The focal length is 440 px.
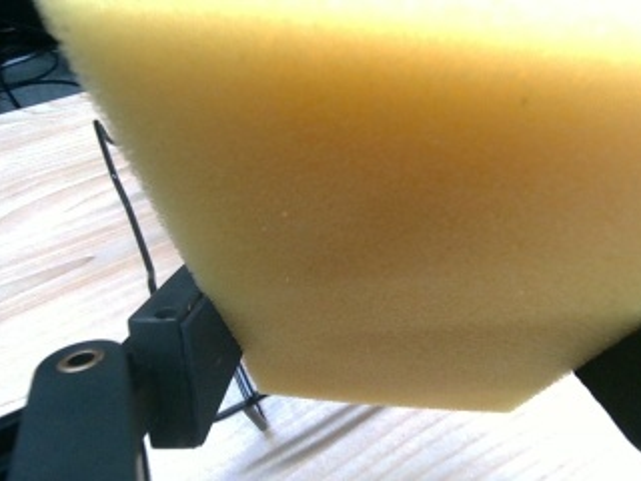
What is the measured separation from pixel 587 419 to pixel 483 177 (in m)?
0.222

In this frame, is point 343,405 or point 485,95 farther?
point 343,405

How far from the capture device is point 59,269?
269mm

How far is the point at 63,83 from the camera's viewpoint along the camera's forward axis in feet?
5.163

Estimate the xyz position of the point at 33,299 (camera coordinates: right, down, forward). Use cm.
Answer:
(-16.1, 3.3, 25.8)

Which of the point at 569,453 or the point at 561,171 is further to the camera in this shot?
the point at 569,453

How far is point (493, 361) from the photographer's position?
0.069 metres

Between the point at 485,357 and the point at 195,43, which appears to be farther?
the point at 485,357

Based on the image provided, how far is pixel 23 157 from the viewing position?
0.329 metres

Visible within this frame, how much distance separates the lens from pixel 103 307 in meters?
0.252

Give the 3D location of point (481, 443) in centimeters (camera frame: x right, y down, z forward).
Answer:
(7.6, 9.5, 19.7)

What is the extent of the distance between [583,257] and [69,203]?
32.2cm

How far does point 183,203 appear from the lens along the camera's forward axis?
4.2cm

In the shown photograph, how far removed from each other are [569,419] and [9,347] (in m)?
0.288

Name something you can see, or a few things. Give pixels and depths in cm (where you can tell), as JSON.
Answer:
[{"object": "sponge", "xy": [433, 189], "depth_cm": 3.6}, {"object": "basket wire", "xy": [127, 201]}]

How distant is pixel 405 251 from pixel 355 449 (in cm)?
18.2

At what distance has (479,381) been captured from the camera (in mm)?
78

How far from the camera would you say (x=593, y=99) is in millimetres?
27
